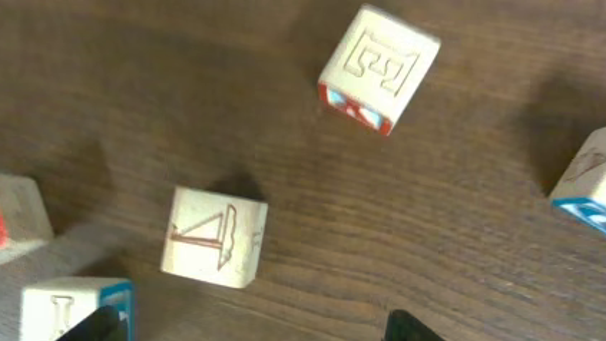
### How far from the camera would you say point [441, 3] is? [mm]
The camera is separated from point [441, 3] by 192 mm.

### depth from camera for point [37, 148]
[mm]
Point [37, 148] lies at roughly 198 mm from the camera.

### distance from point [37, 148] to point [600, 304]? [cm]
distance from point [37, 148] to point [600, 304] is roughly 23.3 cm

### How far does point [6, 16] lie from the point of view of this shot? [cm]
The range from the camera to point [6, 16] is 20.5 cm.

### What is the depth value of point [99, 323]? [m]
Looking through the camera, point [99, 323] is about 0.081 m away.

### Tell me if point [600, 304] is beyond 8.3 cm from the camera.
yes

